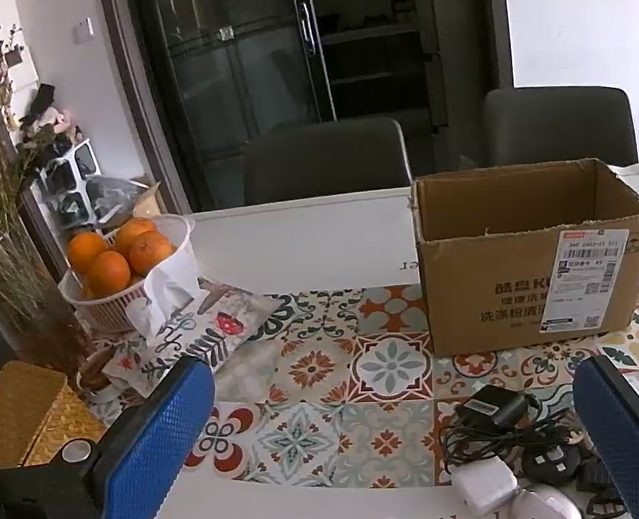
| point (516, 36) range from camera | 128.5 centimetres |
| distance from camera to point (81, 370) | 55.6 centimetres |
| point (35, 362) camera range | 51.0 centimetres |
